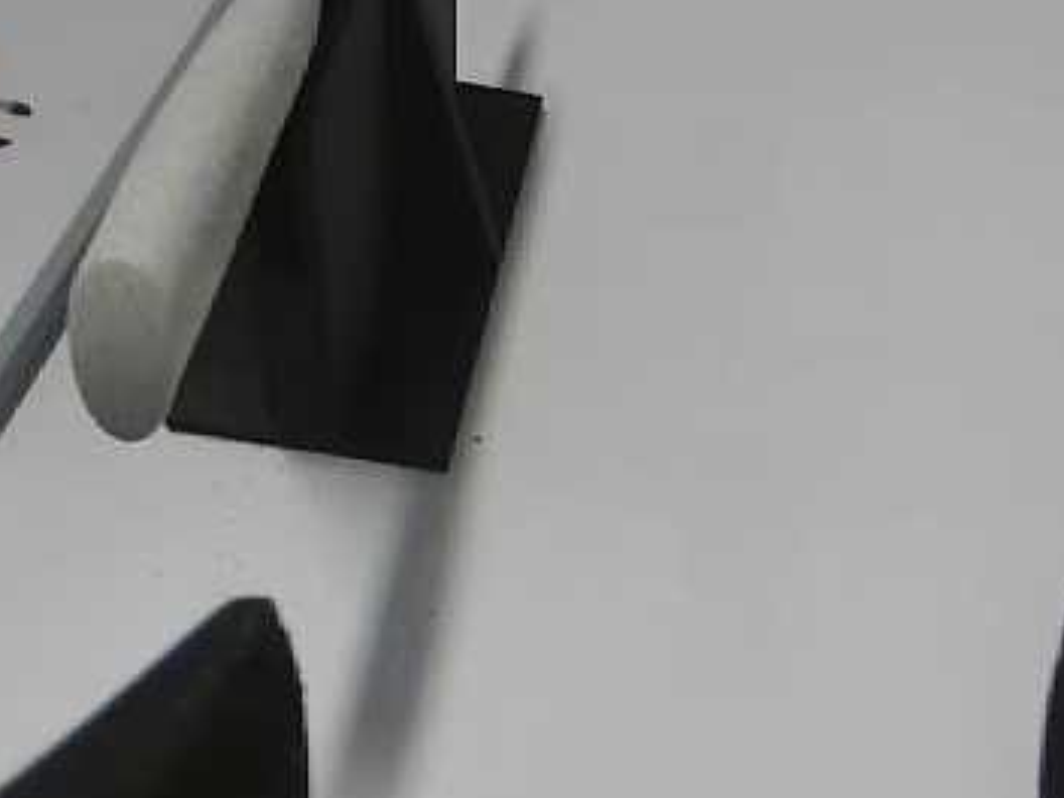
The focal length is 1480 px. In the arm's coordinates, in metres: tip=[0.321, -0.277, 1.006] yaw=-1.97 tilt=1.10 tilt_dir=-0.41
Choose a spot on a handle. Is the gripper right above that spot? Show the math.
Handle: at (167, 237)
Going straight down, the gripper lands: below the image
Gap right in the image ≈ -0.085 m
Gap up in the image ≈ 0.128 m
Image right, in the arm's axes = (cos(yaw), sin(yaw)) = (cos(-1.97), sin(-1.97)) = (-0.389, -0.921)
Image up, in the arm's axes = (-sin(yaw), cos(yaw)) = (0.921, -0.389)
Move = gap right * image right + gap up * image up = -0.085 * (-0.389, -0.921) + 0.128 * (0.921, -0.389) = (0.151, 0.028) m
New position = tip + move = (0.321, -0.277) + (0.151, 0.028) = (0.472, -0.249) m
Distance to move = sqrt(0.151^2 + 0.028^2) = 0.154 m
Lined up (within 0.02 m)? 0.154 >= 0.02, so no
